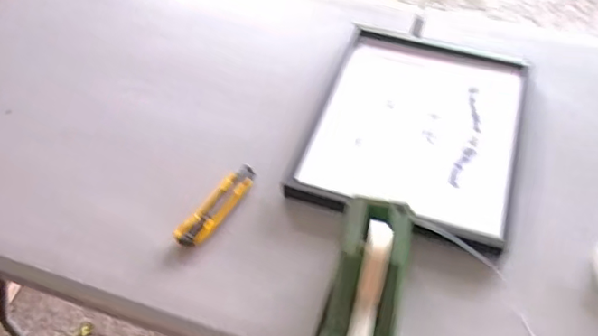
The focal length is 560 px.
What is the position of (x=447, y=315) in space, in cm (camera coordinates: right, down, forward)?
(17.7, 17.6, 66.5)

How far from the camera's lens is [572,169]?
2.676 feet

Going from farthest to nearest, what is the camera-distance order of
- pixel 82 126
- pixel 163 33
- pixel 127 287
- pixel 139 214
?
pixel 163 33 → pixel 82 126 → pixel 139 214 → pixel 127 287

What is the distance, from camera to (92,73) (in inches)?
37.90

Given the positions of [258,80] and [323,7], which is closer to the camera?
[258,80]

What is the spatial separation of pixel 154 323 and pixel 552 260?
0.494 m

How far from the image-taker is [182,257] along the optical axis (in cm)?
72.6

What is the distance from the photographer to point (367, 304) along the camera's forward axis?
586 mm

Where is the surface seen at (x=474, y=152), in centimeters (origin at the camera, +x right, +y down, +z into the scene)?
(25.3, -2.3, 80.3)

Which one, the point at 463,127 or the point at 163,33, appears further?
the point at 163,33

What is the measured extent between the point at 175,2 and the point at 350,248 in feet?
2.257

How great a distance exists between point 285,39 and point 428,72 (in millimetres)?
279

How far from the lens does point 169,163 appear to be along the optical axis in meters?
0.875

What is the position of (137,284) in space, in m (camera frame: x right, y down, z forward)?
(-0.208, 0.150, 0.722)

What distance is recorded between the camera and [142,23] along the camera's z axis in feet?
3.452

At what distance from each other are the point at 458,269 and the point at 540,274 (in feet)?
0.345

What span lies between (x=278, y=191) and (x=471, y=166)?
0.898 feet

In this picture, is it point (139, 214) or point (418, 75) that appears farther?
point (418, 75)

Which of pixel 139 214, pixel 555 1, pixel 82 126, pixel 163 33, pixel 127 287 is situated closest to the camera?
pixel 127 287

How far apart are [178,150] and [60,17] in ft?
1.173

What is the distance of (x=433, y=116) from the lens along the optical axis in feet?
2.793

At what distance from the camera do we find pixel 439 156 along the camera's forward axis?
804mm

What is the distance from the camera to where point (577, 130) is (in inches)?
34.53
